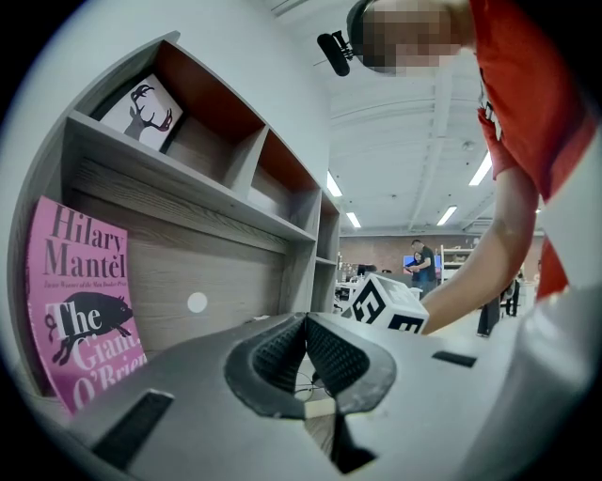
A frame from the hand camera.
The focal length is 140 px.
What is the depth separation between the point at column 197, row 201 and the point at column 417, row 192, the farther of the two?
2347 millimeters.
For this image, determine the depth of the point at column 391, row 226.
4315 millimeters.
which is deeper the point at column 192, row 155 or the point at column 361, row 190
The point at column 361, row 190.
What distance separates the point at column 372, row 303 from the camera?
147 millimeters.
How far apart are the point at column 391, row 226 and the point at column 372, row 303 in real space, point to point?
5147 millimeters.
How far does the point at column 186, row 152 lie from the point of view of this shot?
245 millimeters.
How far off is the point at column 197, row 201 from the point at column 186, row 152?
135 millimeters.
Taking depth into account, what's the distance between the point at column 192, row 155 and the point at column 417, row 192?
3814 millimeters.
